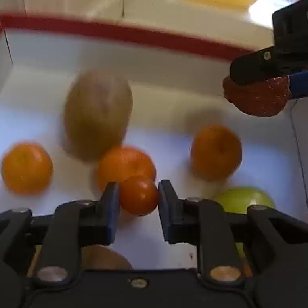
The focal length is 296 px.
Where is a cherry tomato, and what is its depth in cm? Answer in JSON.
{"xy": [138, 195], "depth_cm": 13.5}
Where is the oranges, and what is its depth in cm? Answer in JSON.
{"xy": [26, 167], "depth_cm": 18.6}
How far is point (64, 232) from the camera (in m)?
0.077
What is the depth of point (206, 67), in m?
0.259
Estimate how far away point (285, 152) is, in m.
0.252
